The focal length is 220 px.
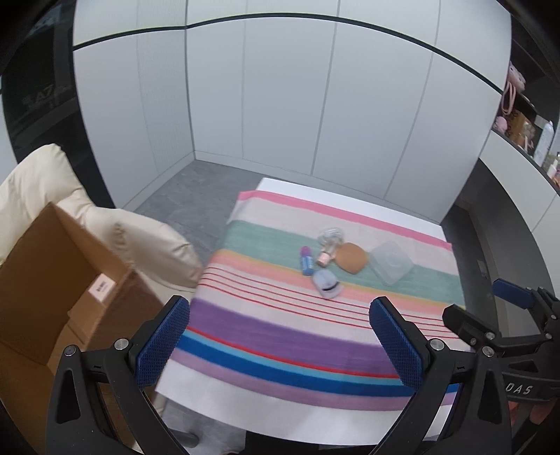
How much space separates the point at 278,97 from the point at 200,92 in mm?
536

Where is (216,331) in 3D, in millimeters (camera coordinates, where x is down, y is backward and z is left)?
(143, -290, 92)

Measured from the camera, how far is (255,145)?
124.0 centimetres

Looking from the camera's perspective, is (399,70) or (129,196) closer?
(399,70)

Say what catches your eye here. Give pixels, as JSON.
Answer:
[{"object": "cardboard box", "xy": [60, 280]}]

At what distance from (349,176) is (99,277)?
1.223m

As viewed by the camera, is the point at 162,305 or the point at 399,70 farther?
the point at 399,70

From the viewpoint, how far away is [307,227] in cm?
44.8

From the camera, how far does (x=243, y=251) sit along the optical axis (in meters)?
0.394

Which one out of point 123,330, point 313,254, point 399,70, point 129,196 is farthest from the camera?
point 129,196

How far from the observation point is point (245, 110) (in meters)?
1.088

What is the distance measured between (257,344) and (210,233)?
81.8 cm

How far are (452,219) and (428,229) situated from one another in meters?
1.247

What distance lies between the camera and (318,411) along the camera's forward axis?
8.66 inches

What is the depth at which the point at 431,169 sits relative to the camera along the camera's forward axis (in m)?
0.911

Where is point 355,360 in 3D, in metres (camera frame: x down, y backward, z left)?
(0.188, -0.272, -0.116)

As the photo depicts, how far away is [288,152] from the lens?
1200 millimetres

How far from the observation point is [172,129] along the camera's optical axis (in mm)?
1133
